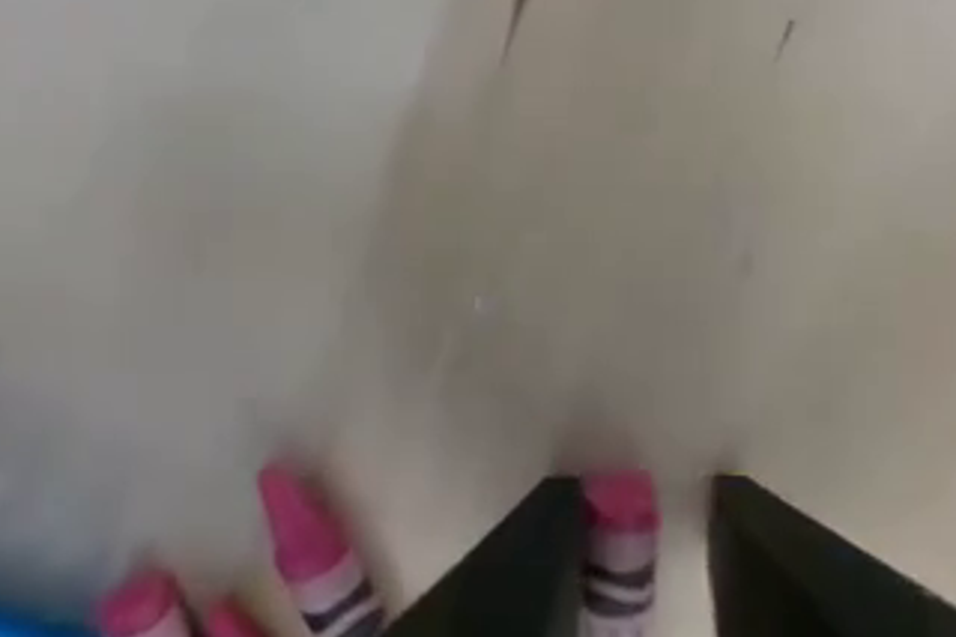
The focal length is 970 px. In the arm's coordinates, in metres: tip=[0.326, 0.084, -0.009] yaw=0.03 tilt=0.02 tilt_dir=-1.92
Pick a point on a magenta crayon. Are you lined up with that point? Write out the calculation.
Magenta crayon: pixel (616, 584)
Going straight down, the gripper lands at: (656, 506)
Gap right in the picture ~ -0.004 m
Gap up in the picture ~ -0.009 m
Picture right, in the arm's axes = (cos(yaw), sin(yaw)) = (cos(0.03), sin(0.03)) = (1.000, 0.030)
Picture up, in the arm's axes = (-sin(yaw), cos(yaw)) = (-0.030, 1.000)
Move = gap right * picture right + gap up * picture up = -0.004 * (1.000, 0.030) + (-0.009) * (-0.030, 1.000) = (-0.004, -0.009) m
New position = tip + move = (0.326, 0.084) + (-0.004, -0.009) = (0.322, 0.075) m
Length of the move = sqrt((-0.004)**2 + (-0.009)**2) = 0.010 m
Lined up (within 0.02 m)? 0.010 < 0.02, so yes
